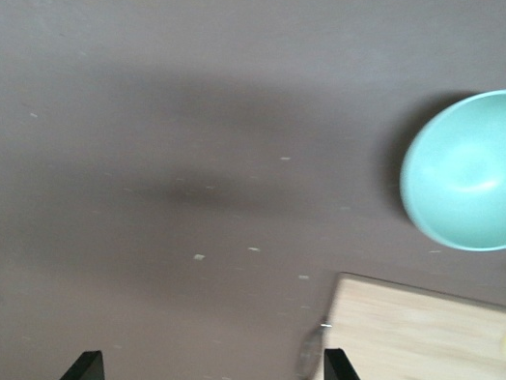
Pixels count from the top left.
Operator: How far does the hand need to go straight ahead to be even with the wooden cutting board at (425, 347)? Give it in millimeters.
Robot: Approx. 232 mm.
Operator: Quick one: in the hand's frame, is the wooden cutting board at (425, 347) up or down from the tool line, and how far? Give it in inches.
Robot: 4.3 in down.
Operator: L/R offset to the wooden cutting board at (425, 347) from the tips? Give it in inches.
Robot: 8.6 in to the right.
